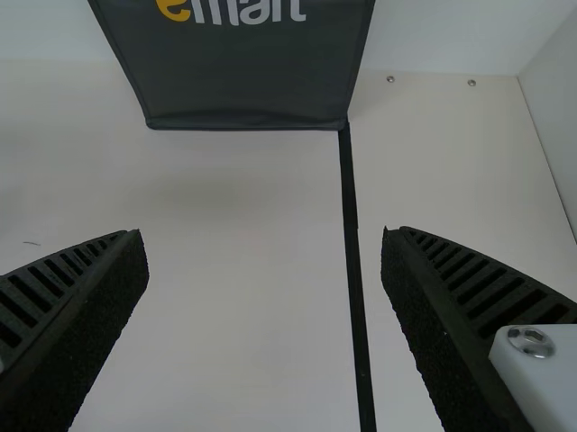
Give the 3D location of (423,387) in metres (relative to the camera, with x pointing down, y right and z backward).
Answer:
(0.193, 0.150, -0.393)

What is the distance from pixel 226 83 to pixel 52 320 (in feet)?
1.383

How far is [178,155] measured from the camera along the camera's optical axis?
50.8cm

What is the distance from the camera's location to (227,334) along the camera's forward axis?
40.7 centimetres

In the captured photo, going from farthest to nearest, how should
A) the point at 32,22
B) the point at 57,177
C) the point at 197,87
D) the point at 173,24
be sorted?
the point at 32,22, the point at 57,177, the point at 197,87, the point at 173,24

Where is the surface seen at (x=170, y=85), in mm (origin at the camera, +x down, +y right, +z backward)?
(-168, -151, -451)

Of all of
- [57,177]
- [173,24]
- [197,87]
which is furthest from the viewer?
[57,177]

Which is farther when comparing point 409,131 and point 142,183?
point 409,131

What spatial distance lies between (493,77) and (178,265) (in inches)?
23.41

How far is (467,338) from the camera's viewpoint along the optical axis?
0.227ft

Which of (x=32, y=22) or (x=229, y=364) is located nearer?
(x=229, y=364)

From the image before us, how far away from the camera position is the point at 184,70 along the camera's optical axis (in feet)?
1.402

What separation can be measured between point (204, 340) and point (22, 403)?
362mm

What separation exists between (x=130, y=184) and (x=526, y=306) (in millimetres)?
493

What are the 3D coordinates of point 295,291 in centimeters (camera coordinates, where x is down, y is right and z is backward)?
(9.2, 0.7, -43.2)

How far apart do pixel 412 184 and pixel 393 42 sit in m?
0.232

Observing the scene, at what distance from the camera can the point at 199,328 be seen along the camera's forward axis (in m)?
0.408

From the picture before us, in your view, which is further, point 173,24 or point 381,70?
point 381,70

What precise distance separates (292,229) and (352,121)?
206 millimetres

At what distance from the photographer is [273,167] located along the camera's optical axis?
505mm

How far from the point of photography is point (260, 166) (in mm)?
506

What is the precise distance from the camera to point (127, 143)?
1.682ft

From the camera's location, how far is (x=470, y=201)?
49.7 centimetres
